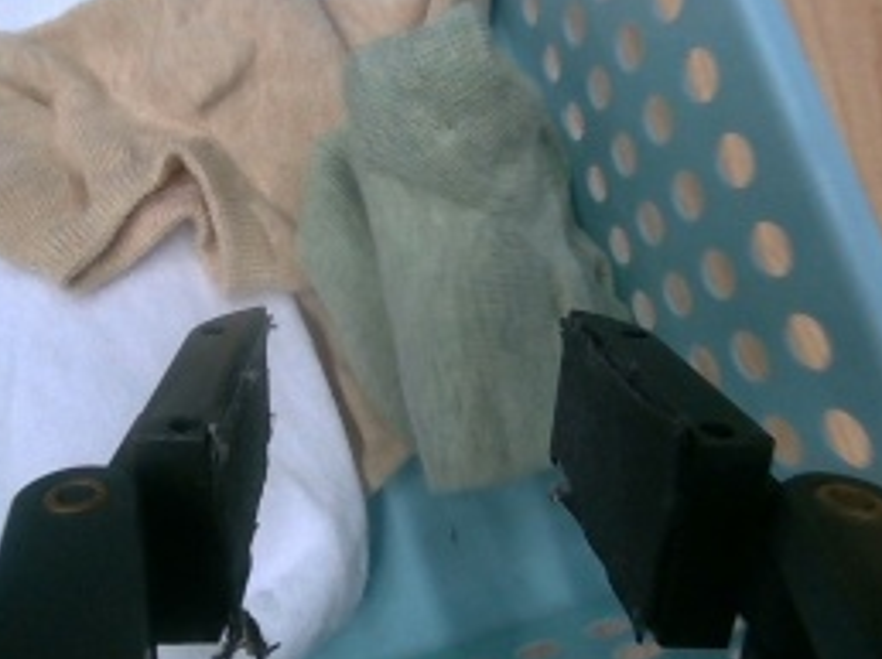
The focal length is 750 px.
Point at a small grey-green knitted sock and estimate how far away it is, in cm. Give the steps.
Pixel: (490, 264)
Edge pixels: (367, 52), (545, 462)
Size in pixels = √((545 − 367)² + (462 − 52)²) = 447 px
Real size ≈ 7.7 cm
Distance from the camera = focal length × real size ÷ size in pixels = 750 × 7.7 ÷ 447 = 12.9 cm
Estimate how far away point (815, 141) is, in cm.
10.1
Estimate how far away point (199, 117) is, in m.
0.17
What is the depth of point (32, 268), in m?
0.16
